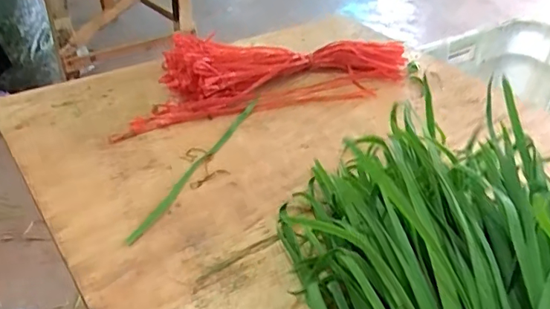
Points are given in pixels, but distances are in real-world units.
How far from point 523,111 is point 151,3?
1.004 m

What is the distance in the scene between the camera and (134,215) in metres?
0.472

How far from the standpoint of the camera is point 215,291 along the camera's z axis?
40.6 cm

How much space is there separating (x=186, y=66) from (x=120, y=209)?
213mm

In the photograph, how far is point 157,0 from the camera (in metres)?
1.321

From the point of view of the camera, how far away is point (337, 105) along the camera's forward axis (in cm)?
64.8

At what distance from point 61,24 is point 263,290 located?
103.2 cm

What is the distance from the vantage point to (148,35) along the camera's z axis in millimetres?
1482

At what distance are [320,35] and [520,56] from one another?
0.560 m

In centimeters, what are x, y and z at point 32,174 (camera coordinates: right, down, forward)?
(-26.0, 2.1, 53.5)

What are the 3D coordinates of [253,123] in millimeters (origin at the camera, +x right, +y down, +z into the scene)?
(-25, -37, 594)

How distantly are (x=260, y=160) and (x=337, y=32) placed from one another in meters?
0.392

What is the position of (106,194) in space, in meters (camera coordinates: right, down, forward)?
(-0.168, 0.040, 0.498)

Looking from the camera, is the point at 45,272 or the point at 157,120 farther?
the point at 45,272

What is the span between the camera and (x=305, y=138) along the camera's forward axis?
1.906 ft

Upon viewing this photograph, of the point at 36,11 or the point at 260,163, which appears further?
the point at 36,11

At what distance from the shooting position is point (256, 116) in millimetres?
606

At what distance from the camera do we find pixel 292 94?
65.6cm

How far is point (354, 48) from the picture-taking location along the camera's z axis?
2.325 feet

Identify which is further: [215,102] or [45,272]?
[45,272]

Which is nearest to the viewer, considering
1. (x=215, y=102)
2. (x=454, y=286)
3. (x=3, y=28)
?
(x=454, y=286)

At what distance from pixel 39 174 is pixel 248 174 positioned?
0.223 m

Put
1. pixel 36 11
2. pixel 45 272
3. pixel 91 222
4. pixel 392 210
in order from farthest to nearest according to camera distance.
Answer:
1. pixel 36 11
2. pixel 45 272
3. pixel 91 222
4. pixel 392 210
